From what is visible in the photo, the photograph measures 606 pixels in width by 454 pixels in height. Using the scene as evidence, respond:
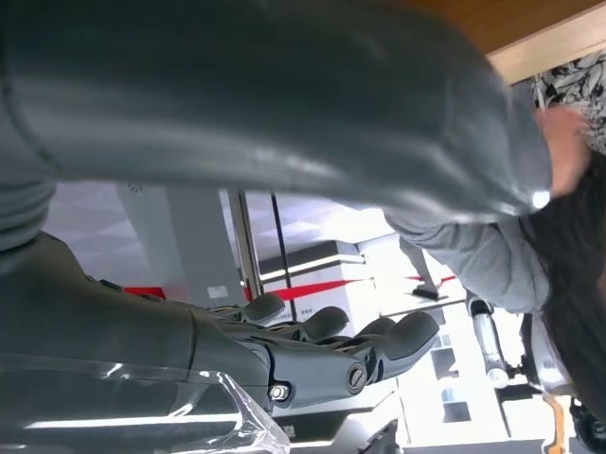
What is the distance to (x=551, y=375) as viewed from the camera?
60.36 inches

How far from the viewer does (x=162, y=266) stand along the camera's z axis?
103.5 cm

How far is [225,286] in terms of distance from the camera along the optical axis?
3.524ft

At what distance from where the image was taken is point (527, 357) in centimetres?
161.5

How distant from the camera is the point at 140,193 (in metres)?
1.099

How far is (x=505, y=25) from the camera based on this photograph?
6.22 inches
